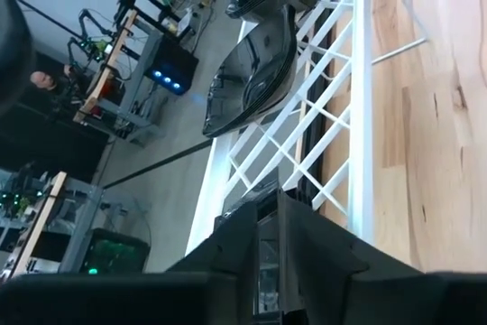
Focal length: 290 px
how far is the white rack at (x=222, y=180) off the gripper centerline, left or right? Reply in plain English.
Answer: It's 3.1 centimetres to the left.
How much further along its pointing direction must the tool tip go to reach the level of the white rack at (x=222, y=180)? Reply in plain English.
Answer: Around 12.5 centimetres forward.
